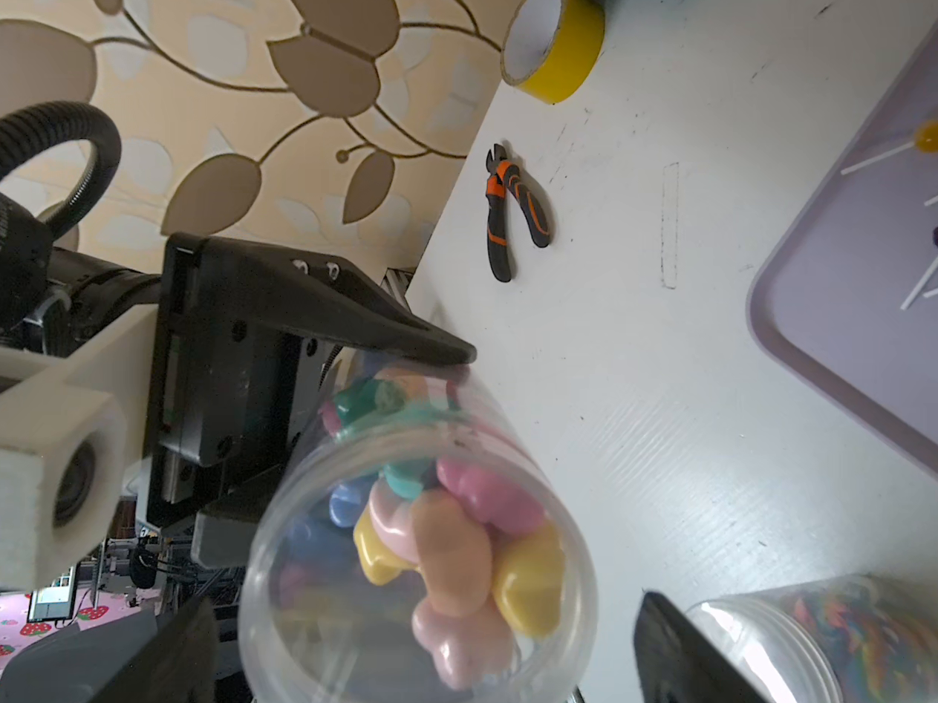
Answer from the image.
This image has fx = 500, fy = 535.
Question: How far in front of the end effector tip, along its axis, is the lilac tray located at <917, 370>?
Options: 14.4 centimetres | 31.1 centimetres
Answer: 14.4 centimetres

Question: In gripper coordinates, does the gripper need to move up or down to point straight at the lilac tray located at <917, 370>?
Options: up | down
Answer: down

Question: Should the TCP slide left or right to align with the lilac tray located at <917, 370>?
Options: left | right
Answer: right

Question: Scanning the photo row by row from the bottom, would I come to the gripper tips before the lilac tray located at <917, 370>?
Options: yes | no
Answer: yes

